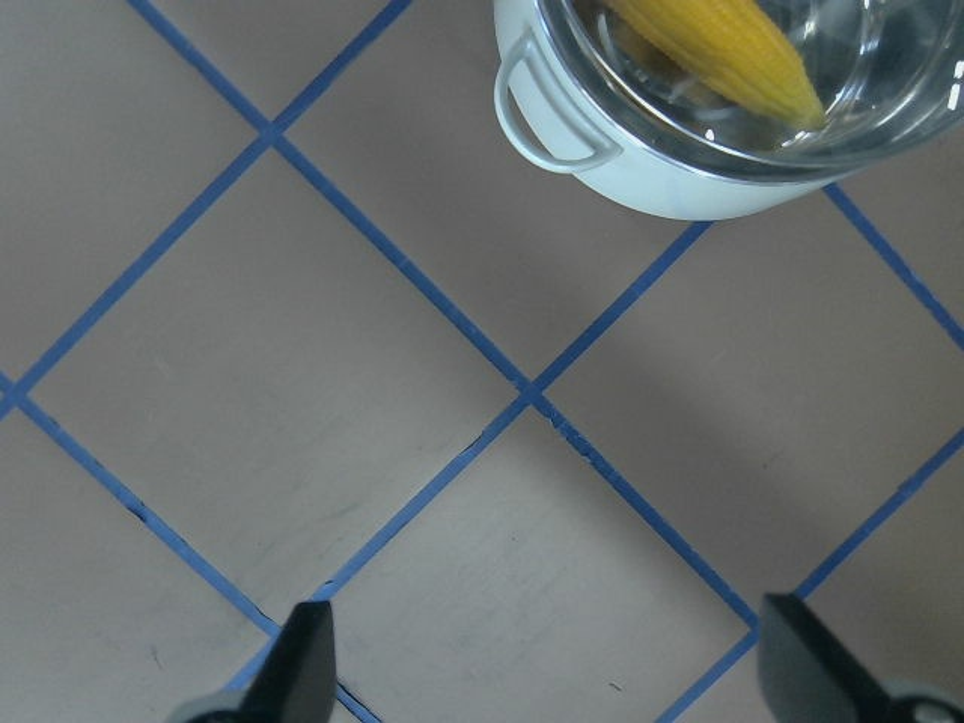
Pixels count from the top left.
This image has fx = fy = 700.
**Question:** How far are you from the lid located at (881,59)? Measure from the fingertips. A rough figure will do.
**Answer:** It measures 38 cm.

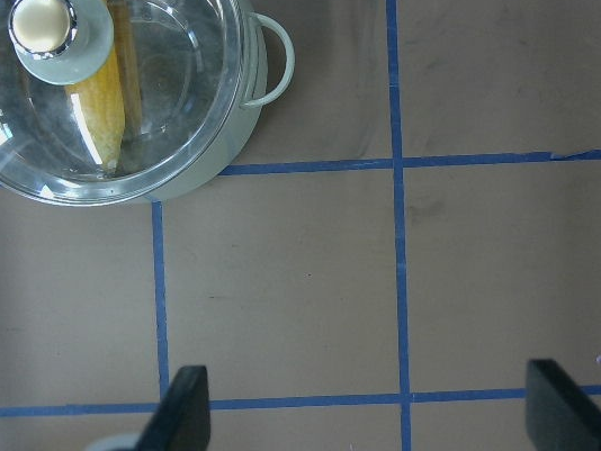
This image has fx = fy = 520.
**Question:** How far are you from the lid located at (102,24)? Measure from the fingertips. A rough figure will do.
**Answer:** It measures 30 cm.

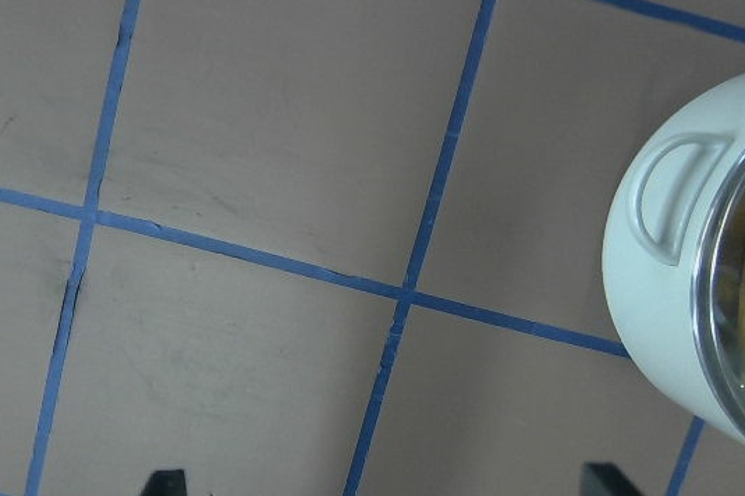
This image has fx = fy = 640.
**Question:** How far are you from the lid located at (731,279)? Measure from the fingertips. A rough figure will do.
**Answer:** It measures 36 cm.

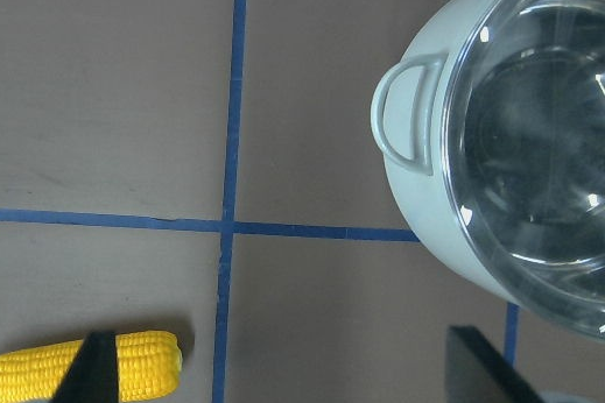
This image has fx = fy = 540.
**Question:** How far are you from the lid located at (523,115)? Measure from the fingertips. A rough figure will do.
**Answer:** It measures 32 cm.

